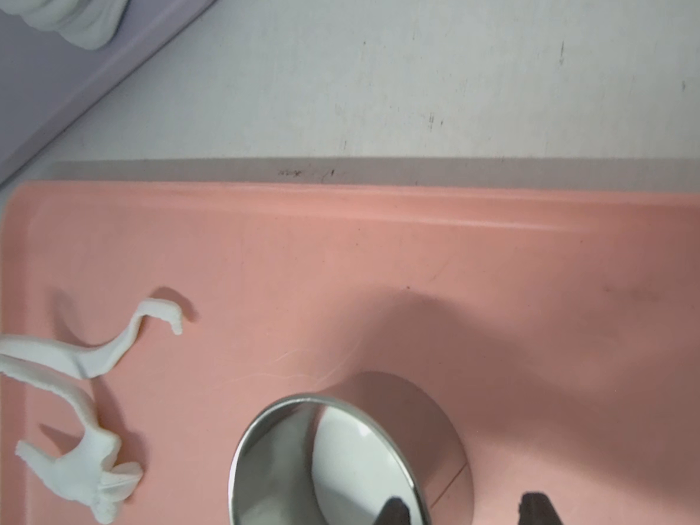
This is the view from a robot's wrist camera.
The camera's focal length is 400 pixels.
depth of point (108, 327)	237 millimetres
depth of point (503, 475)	116 millimetres
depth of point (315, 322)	159 millimetres
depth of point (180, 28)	203 millimetres
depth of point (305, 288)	162 millimetres
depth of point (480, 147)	122 millimetres
